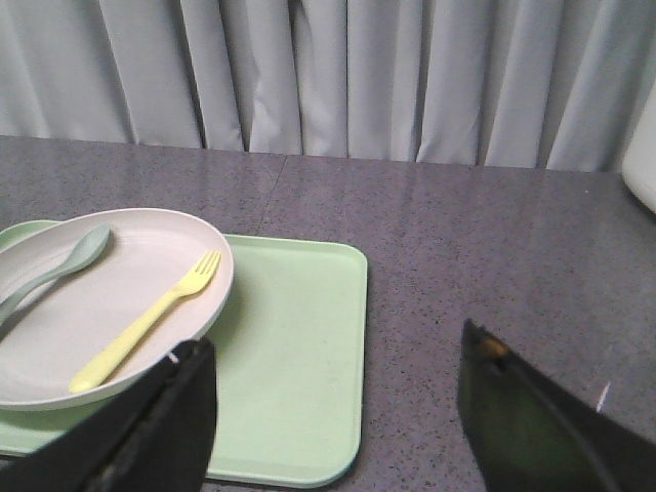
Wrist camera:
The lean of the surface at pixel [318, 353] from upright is 89 degrees.
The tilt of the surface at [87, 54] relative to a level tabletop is 88 degrees.
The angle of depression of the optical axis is 33 degrees.
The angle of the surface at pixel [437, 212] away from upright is 90 degrees.
